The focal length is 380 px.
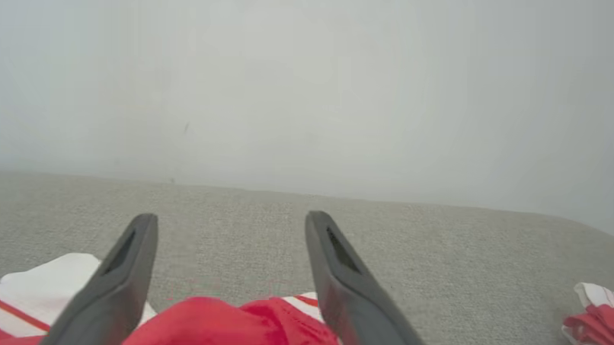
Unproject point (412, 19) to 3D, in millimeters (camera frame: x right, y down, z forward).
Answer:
(123, -181, 485)

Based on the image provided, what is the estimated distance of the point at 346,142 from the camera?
547mm

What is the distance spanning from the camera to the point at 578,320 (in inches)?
9.63

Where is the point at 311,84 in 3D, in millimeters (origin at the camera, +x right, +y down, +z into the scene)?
(5, -115, 512)

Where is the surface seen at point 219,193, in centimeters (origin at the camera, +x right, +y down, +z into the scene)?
(-9.2, 2.2, 38.4)

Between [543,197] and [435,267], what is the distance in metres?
0.371

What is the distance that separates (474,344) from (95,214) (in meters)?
0.317

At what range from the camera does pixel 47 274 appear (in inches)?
8.71

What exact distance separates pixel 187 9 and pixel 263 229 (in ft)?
1.027

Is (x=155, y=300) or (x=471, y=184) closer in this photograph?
(x=155, y=300)

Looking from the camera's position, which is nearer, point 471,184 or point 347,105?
point 347,105

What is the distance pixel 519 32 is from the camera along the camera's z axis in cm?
49.5

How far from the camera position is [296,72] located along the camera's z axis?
19.88 inches

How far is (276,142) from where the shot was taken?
544 mm

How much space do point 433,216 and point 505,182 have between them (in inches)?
9.88

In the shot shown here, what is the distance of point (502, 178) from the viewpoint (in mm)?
576

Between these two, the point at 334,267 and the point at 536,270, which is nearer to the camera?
the point at 334,267

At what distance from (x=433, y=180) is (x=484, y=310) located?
12.62 inches

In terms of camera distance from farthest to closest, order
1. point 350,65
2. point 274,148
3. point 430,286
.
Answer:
point 274,148, point 350,65, point 430,286

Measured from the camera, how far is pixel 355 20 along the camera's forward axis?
0.482 metres

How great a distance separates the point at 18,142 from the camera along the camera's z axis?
1.733 feet

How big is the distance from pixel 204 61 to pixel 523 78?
1.331 ft

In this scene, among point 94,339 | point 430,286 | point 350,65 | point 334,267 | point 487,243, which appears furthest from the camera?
point 350,65
